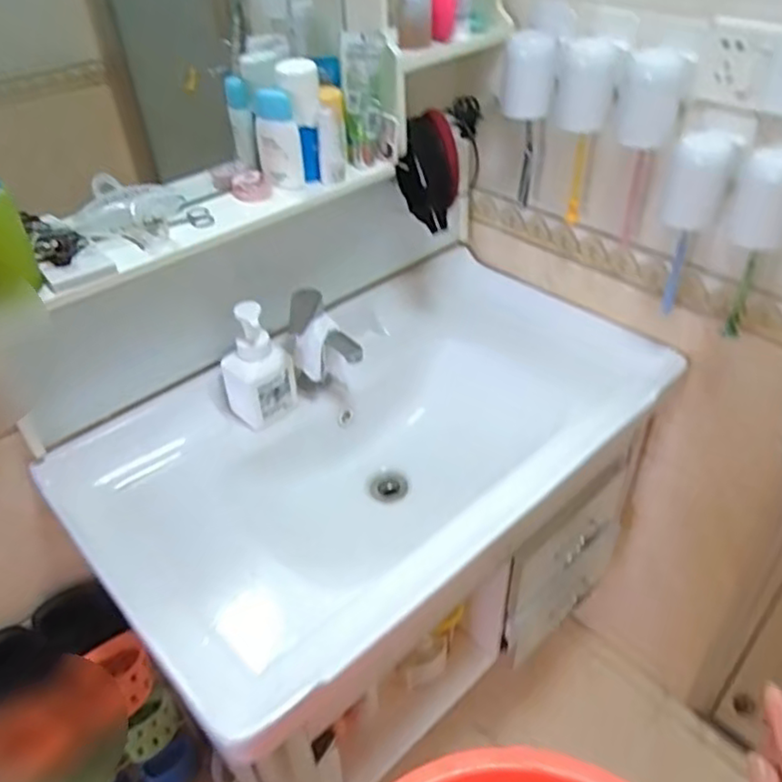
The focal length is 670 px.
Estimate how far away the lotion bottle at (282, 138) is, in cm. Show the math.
Opposite edges: (271, 87), (284, 189)
Actual span: about 12.9 cm
Span in pixels = sqrt((284 - 271)^2 + (189 - 87)^2) = 103 px
Distance = focal length * actual span / span in pixels = 670 * 12.9 / 103 = 83.9 cm
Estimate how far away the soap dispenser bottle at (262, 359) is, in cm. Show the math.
Opposite edges: (243, 301), (268, 424)
Actual span: about 17.5 cm
Span in pixels = sqrt((268 - 243)^2 + (424 - 301)^2) = 126 px
Distance = focal length * actual span / span in pixels = 670 * 17.5 / 126 = 93.1 cm
